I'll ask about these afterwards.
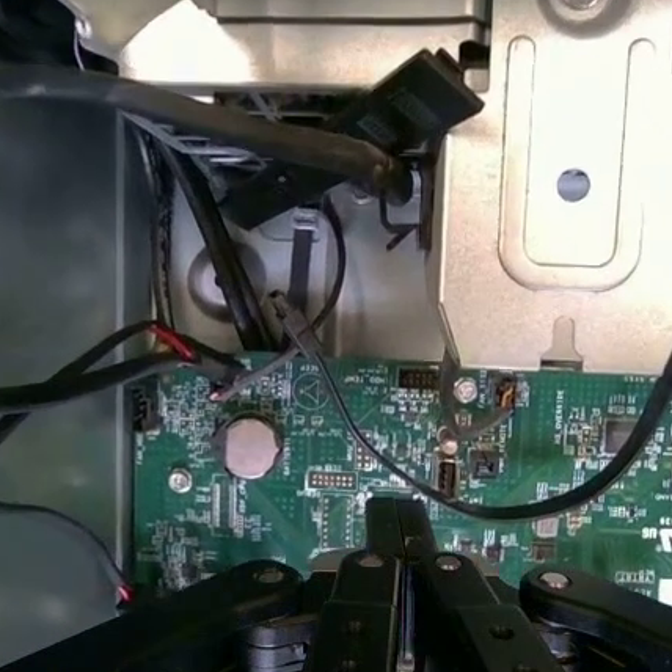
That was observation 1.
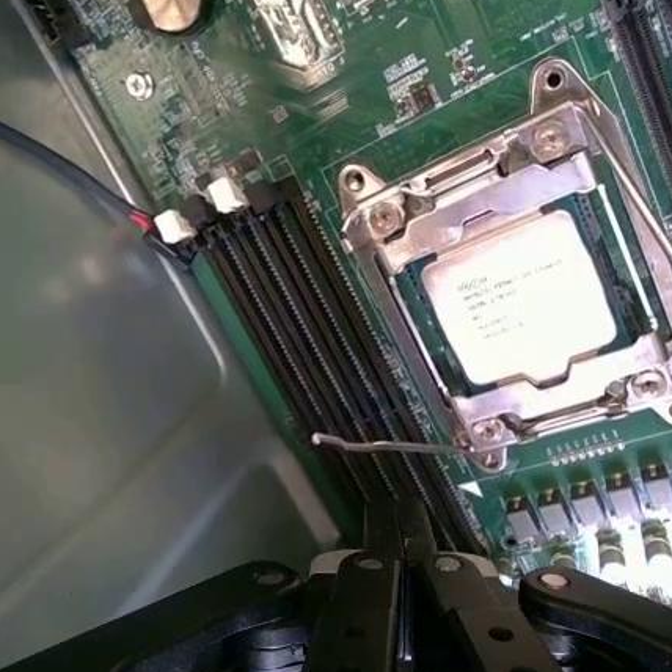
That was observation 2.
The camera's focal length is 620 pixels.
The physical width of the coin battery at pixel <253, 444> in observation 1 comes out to 0.9 in.
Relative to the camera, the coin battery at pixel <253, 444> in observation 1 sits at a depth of 8.1 in.
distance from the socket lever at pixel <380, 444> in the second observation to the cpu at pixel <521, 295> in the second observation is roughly 2.7 in
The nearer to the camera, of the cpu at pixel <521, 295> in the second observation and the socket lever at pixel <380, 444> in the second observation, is the cpu.
